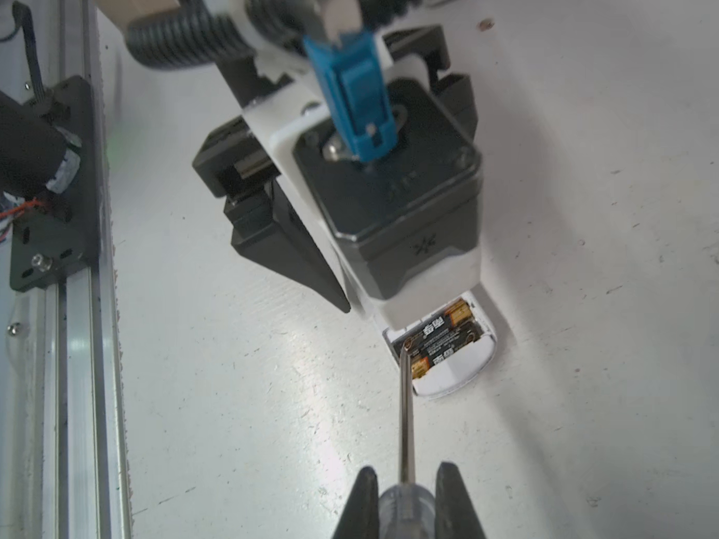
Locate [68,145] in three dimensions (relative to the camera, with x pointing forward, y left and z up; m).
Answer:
(0.332, 0.245, 0.097)

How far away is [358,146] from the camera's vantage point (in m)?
0.076

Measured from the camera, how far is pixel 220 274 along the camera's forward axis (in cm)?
25.6

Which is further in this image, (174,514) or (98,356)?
(98,356)

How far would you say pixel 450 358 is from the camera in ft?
0.576

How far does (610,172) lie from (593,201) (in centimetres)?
2.2

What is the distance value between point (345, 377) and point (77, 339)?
213 mm

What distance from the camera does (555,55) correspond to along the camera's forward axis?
23.8 cm

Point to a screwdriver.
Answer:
(407, 422)

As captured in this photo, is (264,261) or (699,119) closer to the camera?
(264,261)

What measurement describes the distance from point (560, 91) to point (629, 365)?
0.171 m

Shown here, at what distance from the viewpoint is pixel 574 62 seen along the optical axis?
231 millimetres

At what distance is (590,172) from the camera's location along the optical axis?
20.0cm

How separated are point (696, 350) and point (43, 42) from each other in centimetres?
63.9

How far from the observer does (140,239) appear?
29.2 centimetres

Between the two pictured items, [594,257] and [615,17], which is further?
[615,17]

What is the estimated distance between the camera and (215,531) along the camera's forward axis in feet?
0.634

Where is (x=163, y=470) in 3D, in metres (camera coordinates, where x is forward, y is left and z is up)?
(0.217, 0.117, -0.115)
